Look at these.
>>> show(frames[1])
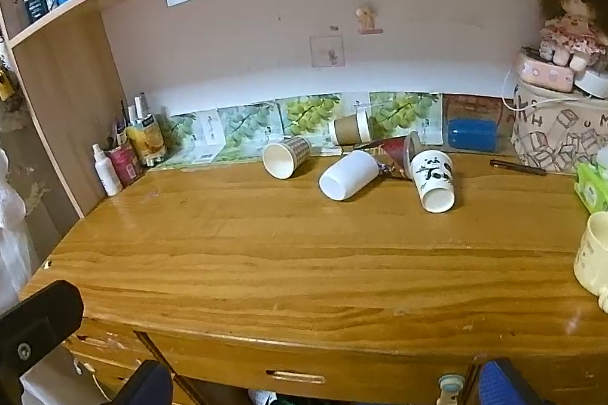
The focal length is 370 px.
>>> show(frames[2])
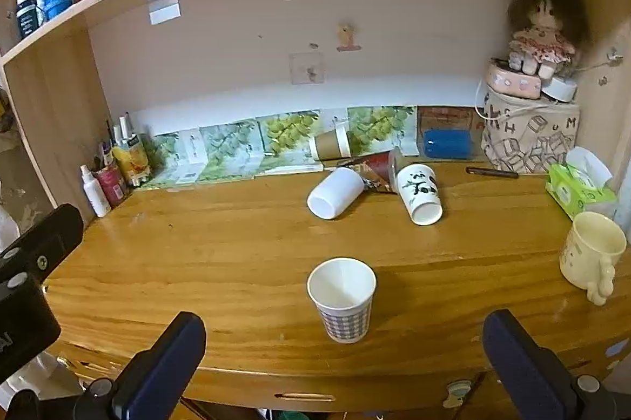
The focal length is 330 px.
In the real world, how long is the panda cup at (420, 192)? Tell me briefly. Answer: Roughly 0.104 m.
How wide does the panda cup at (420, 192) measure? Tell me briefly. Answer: Looks like 0.060 m.
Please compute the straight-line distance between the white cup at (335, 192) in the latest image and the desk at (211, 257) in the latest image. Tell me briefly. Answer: Approximately 0.228 m.
